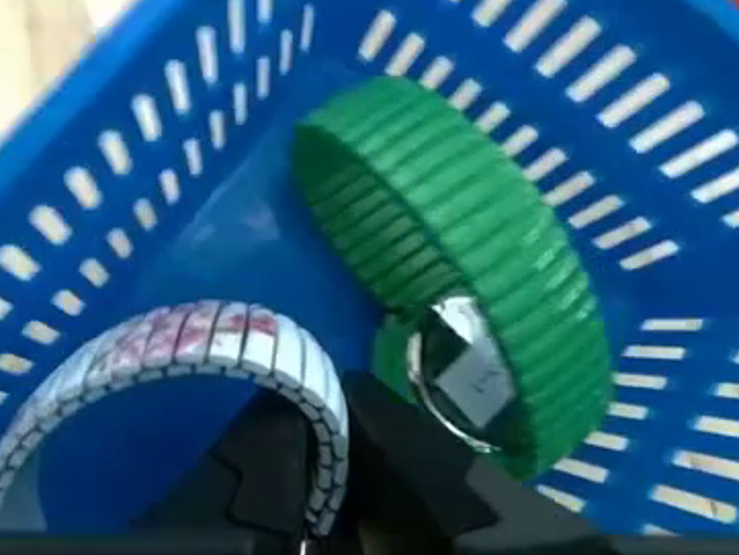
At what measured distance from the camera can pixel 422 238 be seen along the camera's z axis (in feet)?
0.425

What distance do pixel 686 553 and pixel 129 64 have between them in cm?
7.6

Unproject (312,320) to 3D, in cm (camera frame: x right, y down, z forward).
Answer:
(-1.2, 0.9, 13.7)

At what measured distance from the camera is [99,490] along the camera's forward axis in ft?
0.394

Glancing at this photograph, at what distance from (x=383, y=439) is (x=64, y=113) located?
55 mm

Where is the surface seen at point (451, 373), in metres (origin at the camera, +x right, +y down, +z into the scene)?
(0.015, 0.018, 0.129)

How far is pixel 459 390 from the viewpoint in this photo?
0.129m

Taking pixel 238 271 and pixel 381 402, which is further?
pixel 238 271

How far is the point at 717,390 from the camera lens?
121mm

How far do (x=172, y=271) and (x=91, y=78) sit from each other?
58 millimetres

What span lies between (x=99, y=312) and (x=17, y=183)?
5.0 cm

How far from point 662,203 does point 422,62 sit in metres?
0.051

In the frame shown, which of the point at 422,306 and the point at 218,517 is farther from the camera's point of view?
the point at 422,306

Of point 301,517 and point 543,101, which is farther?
point 543,101

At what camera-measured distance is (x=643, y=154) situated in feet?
0.409

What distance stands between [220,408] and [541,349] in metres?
0.062

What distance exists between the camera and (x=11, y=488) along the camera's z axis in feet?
0.283

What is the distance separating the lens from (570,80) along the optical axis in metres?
0.121

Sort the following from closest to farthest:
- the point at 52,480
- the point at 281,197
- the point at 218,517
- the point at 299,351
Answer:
1. the point at 218,517
2. the point at 299,351
3. the point at 52,480
4. the point at 281,197

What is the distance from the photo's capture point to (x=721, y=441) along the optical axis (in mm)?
113

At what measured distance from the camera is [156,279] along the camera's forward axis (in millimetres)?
129

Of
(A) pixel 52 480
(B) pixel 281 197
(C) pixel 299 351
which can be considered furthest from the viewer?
(B) pixel 281 197

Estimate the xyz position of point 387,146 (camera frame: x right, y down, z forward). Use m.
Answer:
(0.002, -0.020, 0.104)
